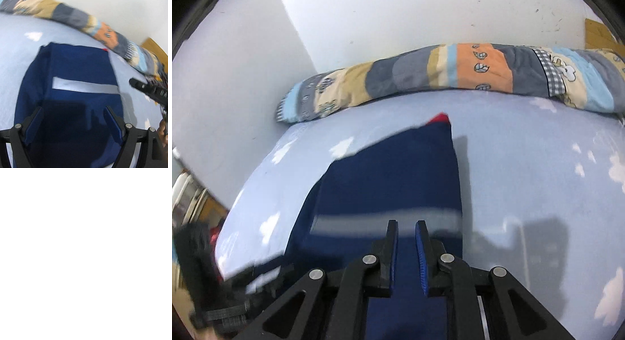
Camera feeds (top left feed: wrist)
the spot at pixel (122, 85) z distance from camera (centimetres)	40.7
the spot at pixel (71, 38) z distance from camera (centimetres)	41.5
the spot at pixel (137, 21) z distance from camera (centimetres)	83.4
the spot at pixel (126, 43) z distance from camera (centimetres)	58.4
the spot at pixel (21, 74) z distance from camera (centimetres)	18.6
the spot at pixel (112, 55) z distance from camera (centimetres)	55.6
